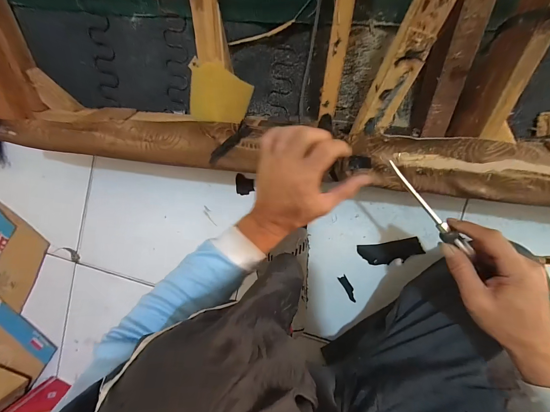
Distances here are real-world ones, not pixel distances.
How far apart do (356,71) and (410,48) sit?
17.1cm

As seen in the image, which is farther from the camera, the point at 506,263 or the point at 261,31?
the point at 261,31

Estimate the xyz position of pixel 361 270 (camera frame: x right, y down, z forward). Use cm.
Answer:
(17.9, 13.5, 54.8)

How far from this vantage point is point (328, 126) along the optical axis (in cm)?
34.3

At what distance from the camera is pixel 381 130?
327 mm

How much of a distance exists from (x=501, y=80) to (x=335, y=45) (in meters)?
0.195

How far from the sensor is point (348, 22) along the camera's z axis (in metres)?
0.282

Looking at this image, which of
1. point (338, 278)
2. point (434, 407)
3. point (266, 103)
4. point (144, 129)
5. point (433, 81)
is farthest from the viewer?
point (338, 278)

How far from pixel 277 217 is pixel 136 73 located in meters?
0.415

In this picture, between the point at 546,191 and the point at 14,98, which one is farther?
the point at 14,98

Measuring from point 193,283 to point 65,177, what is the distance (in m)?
0.588

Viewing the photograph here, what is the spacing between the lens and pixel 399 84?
0.955 feet

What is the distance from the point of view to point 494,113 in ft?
1.024

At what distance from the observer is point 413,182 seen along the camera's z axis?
0.368 meters

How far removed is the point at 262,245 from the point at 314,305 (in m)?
0.300

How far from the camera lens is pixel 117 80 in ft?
1.722

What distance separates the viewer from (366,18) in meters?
0.386

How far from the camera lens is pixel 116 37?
47.7 centimetres

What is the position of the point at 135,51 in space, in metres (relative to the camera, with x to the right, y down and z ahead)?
(-0.253, -0.282, 0.481)

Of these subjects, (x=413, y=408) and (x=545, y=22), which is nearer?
(x=545, y=22)

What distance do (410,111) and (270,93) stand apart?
0.798ft

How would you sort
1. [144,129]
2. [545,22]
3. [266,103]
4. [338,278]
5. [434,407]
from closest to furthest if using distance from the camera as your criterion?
[545,22]
[434,407]
[144,129]
[266,103]
[338,278]

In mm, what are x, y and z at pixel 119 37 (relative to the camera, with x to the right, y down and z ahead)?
(-280, -304, 476)
